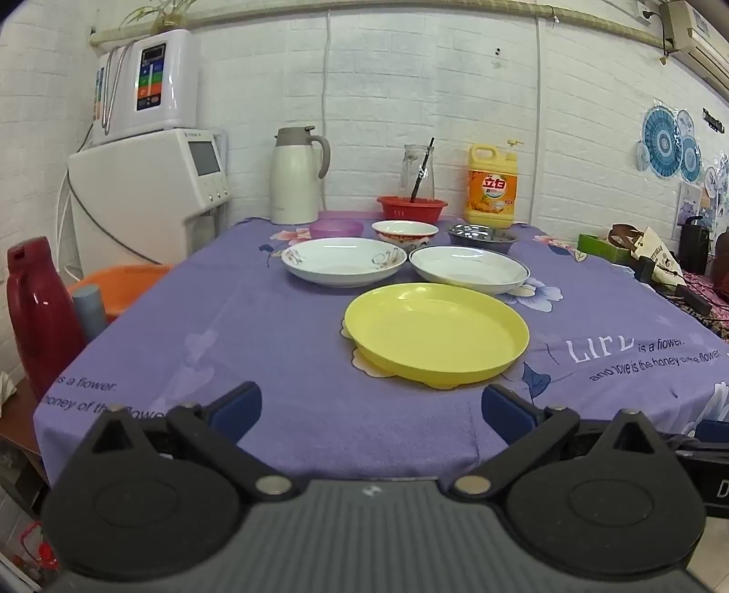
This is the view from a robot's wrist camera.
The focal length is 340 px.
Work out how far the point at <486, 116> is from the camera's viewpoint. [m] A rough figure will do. Estimated at 0.86 metres.
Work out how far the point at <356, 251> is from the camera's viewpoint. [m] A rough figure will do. Estimated at 0.53 metres.
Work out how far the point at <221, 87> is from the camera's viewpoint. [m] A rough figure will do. Estimated at 0.76 metres.
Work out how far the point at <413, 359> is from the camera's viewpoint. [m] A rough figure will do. Estimated at 0.29 metres.
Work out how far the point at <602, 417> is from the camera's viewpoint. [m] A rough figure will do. Estimated at 0.21 metres.
